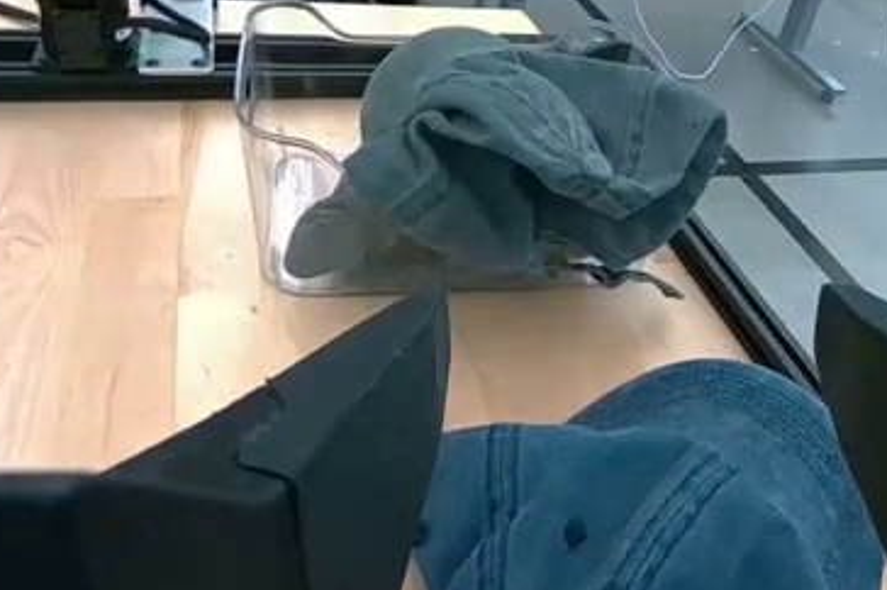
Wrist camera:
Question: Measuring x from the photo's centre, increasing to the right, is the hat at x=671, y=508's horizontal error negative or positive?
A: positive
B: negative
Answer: A

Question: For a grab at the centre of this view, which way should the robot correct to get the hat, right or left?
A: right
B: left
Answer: A

